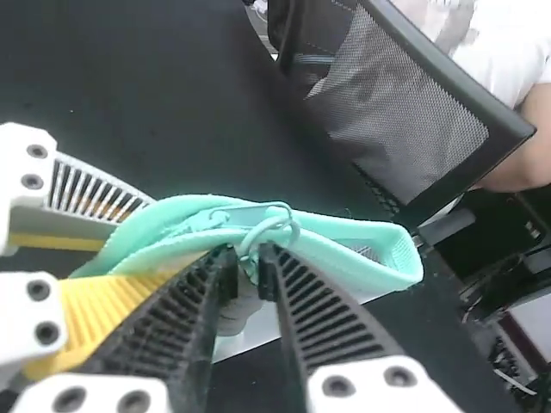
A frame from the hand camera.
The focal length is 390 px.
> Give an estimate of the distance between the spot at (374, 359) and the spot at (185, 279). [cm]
I'd say 5.3 centimetres.
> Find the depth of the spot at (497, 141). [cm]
51.5 centimetres or so.
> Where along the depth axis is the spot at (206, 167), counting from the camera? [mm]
436 millimetres.
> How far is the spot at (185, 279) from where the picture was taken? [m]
Looks like 0.107 metres.
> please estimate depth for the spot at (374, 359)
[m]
The depth is 0.080 metres.
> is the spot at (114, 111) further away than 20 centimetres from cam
yes
